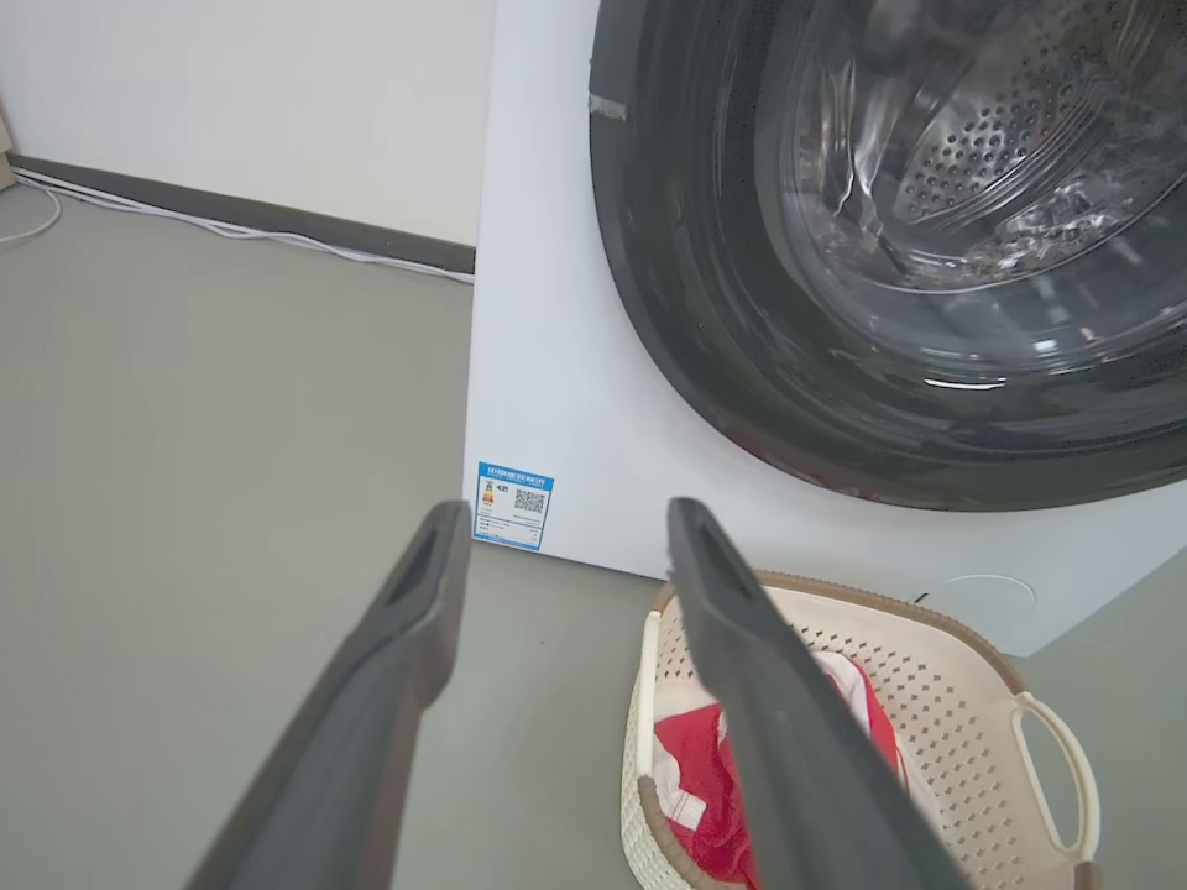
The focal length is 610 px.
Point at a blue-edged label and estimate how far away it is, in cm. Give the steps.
Location: (510, 492)
Edges: (475, 499), (546, 514)
Size in pixels = sqrt((546 - 475)^2 + (514 - 499)^2) = 73 px
Physical size: about 6.8 cm
Depth = focal length * physical size / size in pixels = 610 * 6.8 / 73 = 56.8 cm
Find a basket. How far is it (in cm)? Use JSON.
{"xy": [955, 696], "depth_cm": 47.1}
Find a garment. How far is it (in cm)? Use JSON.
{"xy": [690, 764], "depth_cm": 45.2}
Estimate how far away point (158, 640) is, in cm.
50.9
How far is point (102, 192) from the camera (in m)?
1.03
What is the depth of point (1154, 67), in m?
0.31
